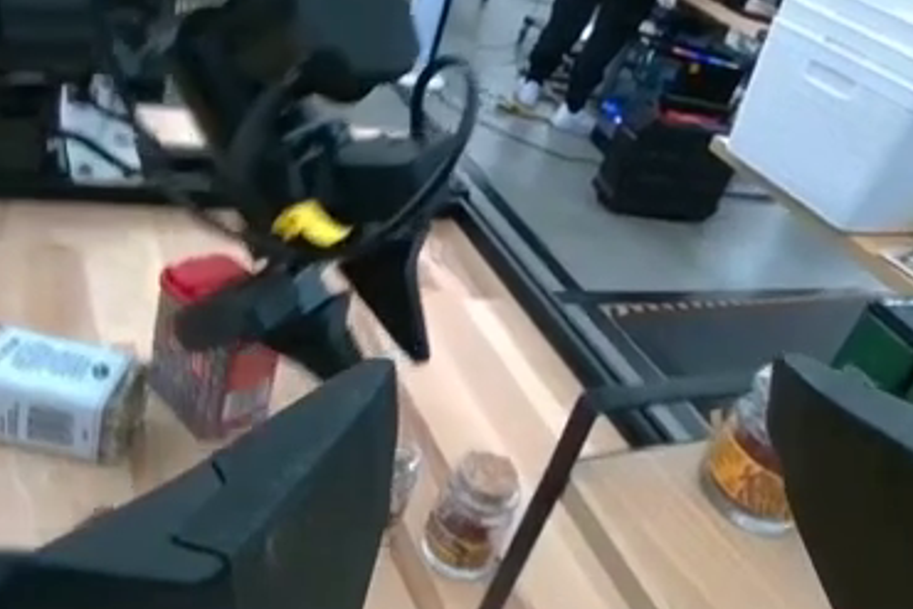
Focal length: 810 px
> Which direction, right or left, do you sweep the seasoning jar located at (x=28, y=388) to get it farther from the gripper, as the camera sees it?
left
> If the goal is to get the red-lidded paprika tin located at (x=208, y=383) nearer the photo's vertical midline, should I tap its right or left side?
left
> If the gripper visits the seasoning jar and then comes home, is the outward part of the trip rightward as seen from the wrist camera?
no
